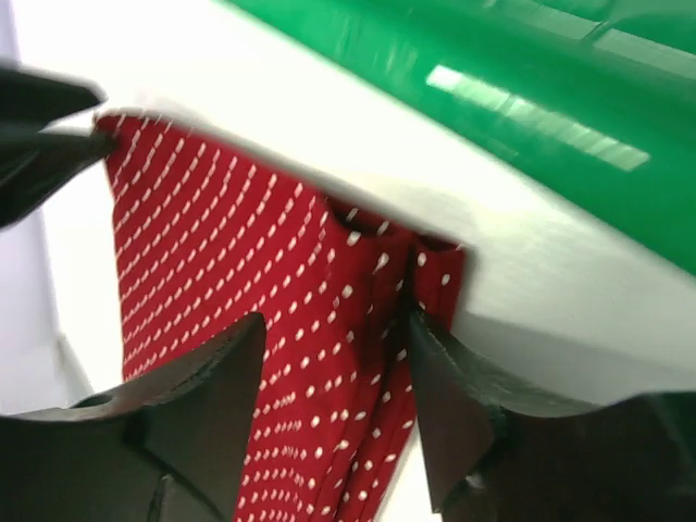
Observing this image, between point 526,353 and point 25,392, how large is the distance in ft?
2.93

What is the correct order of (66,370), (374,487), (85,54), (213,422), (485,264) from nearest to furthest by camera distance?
(213,422)
(485,264)
(374,487)
(85,54)
(66,370)

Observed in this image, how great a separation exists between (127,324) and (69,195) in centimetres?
23.2

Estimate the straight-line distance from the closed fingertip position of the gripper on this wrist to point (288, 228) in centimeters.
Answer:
4.3

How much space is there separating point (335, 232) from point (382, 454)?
3.36 inches

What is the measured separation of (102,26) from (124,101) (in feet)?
0.19

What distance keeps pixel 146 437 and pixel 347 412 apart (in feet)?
0.32

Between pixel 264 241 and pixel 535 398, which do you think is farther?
pixel 264 241

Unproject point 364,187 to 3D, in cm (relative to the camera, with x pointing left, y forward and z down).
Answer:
(-0.5, 15.7, -2.8)

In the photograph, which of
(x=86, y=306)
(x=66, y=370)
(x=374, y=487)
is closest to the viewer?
(x=374, y=487)

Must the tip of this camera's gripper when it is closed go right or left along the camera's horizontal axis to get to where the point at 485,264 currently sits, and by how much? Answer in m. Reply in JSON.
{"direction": "right", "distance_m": 0.046}

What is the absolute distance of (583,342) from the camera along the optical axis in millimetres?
113

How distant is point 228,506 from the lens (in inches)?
4.08

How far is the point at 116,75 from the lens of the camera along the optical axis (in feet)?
0.98

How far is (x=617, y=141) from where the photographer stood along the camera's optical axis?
3.74 inches

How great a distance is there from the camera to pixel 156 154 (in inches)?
9.30

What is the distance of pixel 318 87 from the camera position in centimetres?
16.4

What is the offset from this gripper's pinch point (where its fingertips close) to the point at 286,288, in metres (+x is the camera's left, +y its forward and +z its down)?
(0.020, 0.023, -0.009)

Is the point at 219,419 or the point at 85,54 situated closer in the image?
the point at 219,419

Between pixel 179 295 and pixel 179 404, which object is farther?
pixel 179 295

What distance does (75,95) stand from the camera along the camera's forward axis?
0.25 m

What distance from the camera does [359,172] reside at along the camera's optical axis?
0.16 m

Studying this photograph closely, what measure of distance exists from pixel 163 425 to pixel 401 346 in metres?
0.09

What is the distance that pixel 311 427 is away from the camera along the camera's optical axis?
170 mm

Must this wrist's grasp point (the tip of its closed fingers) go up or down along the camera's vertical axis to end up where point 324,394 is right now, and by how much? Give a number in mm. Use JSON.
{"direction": "down", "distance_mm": 29}

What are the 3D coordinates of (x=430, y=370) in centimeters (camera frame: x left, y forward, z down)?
(-1.9, 10.5, 2.6)

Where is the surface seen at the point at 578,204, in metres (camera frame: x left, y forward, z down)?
(-0.057, 0.106, -0.015)
